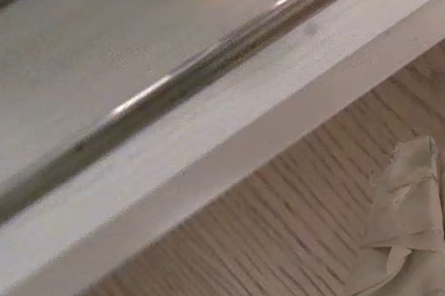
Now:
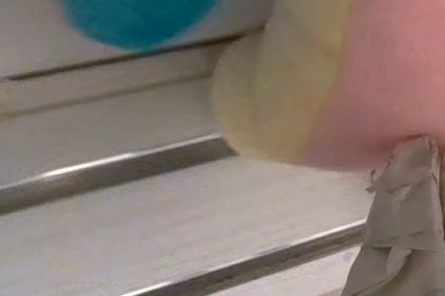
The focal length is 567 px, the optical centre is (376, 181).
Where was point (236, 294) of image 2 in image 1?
[197, 115]
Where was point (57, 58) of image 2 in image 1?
out of view
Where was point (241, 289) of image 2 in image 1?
[201, 107]
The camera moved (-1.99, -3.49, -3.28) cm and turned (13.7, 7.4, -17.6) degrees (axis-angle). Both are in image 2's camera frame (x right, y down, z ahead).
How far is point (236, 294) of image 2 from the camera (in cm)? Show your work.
In image 1: (197, 115)
Lens distortion: small
With the camera's turn undone = (197, 115) rotated by (-13.7, -7.4, 17.6) degrees = (125, 185)
Shift in x = 125 - 236 = -111 px
Pixels from centre = 125 - 376 = -251 px
Depth = (focal length * move right - pixels from centre * move ahead) / shift = (567 * (-1.99) - (-251) * (-3.28)) / (-111) = (-1128.33 - 823.28) / (-111) = -1951.61 / (-111) = 17.6 cm
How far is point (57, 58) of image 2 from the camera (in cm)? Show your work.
In image 1: out of view, so can't triangulate
Depth by eye: about 14.5 cm
